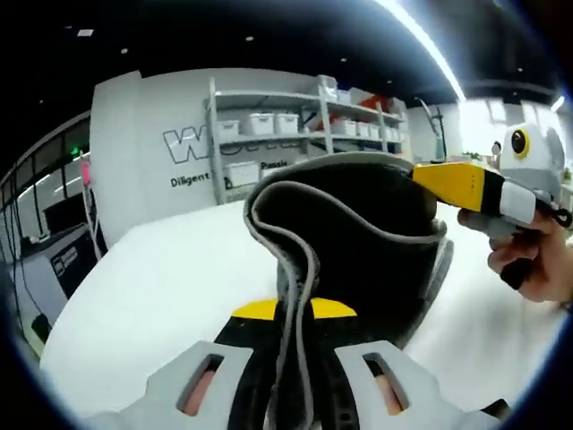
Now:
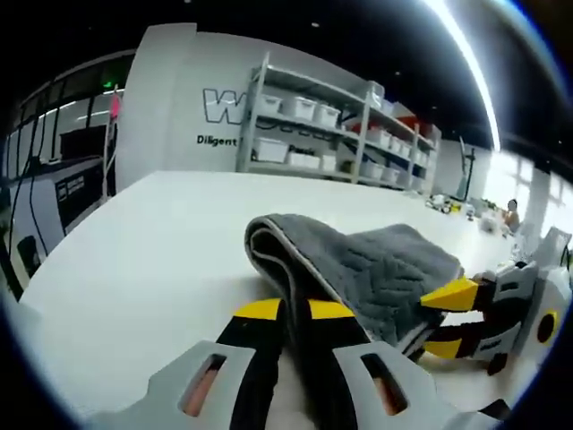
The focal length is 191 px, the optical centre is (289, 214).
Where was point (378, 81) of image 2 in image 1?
[327, 73]
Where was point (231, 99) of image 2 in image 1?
[191, 135]
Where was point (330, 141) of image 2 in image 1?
[299, 146]
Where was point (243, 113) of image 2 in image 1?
[207, 145]
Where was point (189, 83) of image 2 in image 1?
[148, 131]
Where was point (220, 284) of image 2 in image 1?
[178, 326]
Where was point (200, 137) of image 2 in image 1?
[173, 180]
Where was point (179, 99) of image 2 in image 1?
[143, 149]
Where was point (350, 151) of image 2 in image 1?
[321, 150]
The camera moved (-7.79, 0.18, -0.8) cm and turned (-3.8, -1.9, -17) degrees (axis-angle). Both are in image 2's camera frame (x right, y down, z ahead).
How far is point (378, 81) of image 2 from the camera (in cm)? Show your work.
Match in image 1: (327, 73)
Lens distortion: too large to triangulate
Depth ≈ 269.5 cm
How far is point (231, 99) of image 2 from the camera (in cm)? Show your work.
Match in image 1: (191, 135)
Lens distortion: too large to triangulate
Depth ≈ 210.9 cm
